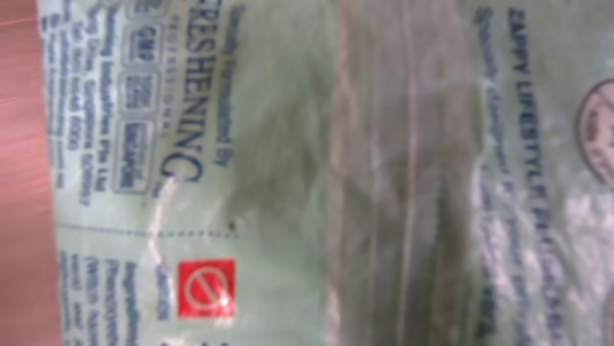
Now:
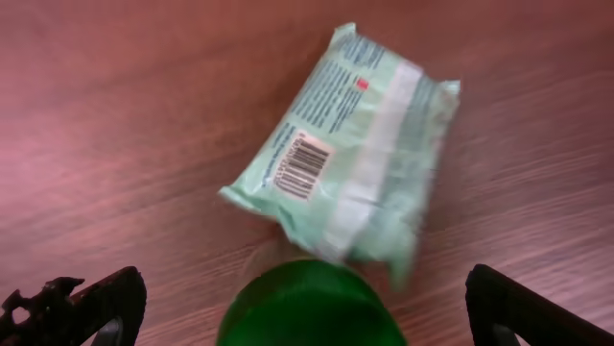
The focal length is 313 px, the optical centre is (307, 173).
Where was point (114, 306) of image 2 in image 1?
on the gripper
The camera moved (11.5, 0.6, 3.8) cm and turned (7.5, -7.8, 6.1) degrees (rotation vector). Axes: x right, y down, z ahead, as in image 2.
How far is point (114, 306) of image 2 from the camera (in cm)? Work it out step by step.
Match in image 1: it moves with the camera, so can't triangulate
Depth ≈ 8.1 cm
